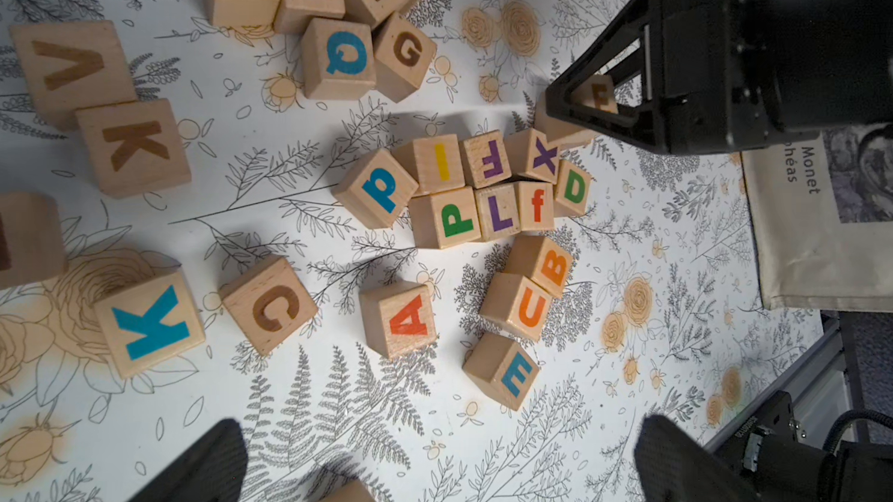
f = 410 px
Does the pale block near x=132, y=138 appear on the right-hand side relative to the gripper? no
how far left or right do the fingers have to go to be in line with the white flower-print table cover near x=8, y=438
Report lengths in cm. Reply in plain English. With respect to the gripper tips, the lateral displacement of the white flower-print table cover near x=8, y=438 is 16.3 cm to the left.
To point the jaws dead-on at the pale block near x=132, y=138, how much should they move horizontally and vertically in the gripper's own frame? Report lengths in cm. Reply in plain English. The alignment correction needed for the pale block near x=132, y=138 in the gripper frame is 11.6 cm to the left and 3.9 cm up.
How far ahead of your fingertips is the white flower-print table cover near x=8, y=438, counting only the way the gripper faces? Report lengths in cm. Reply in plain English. The forward offset of the white flower-print table cover near x=8, y=438 from the gripper's fingertips along the gripper's pointing direction is 3.7 cm.
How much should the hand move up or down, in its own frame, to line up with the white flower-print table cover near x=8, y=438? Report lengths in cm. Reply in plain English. The up/down offset of the white flower-print table cover near x=8, y=438 from the tool axis, in the tool frame, is 5.5 cm down.
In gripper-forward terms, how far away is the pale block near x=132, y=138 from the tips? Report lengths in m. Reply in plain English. The forward offset of the pale block near x=132, y=138 from the gripper's fingertips along the gripper's pointing direction is 0.087 m.
